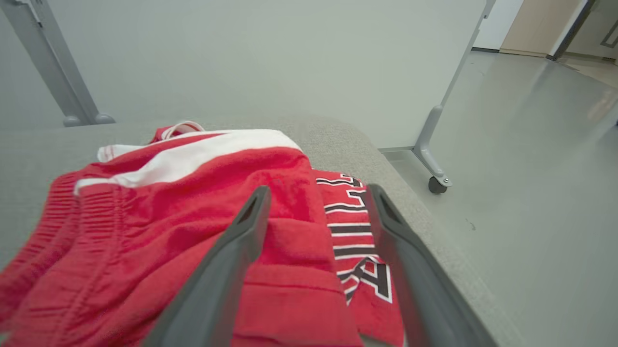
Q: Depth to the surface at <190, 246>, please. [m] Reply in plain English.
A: Seen from the camera, the surface at <190, 246> lies at a depth of 0.121 meters.
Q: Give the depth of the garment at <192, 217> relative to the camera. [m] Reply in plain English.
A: The garment at <192, 217> is at a depth of 0.136 meters.
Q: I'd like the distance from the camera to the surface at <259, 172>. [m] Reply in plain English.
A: The distance between the camera and the surface at <259, 172> comes out to 0.173 meters.
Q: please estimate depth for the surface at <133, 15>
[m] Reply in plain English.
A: Looking through the camera, the surface at <133, 15> is about 0.449 meters away.
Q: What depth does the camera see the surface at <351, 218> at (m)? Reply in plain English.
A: The camera sees the surface at <351, 218> at a depth of 0.180 meters.
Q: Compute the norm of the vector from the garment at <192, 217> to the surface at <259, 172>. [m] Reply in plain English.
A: From the garment at <192, 217> to the surface at <259, 172> it is 0.055 meters.
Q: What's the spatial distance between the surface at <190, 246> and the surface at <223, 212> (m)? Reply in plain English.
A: The real-world distance between the surface at <190, 246> and the surface at <223, 212> is approximately 0.027 meters.
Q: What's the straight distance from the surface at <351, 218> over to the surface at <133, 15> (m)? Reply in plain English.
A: Between the surface at <351, 218> and the surface at <133, 15>, the distance is 0.577 meters.
